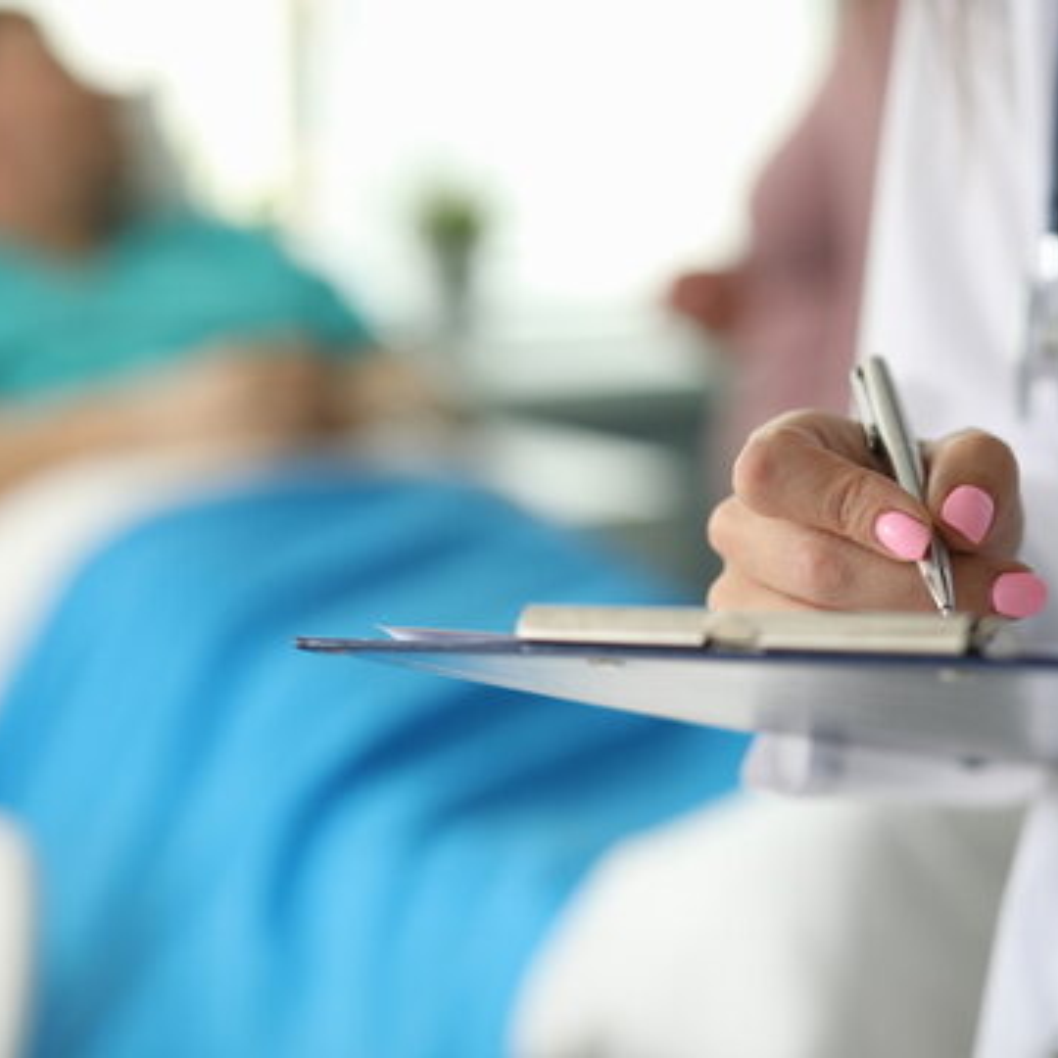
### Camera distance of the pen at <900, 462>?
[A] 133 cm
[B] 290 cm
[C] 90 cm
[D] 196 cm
C

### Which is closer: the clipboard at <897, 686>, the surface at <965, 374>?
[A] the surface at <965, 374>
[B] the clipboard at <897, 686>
B

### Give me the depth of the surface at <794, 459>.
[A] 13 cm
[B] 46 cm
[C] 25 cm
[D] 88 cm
D

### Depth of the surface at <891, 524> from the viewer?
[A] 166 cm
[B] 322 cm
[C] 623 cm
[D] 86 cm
D

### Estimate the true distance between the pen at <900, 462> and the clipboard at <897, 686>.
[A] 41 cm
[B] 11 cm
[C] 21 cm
B

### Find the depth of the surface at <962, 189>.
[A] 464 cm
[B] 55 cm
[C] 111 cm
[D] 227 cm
C

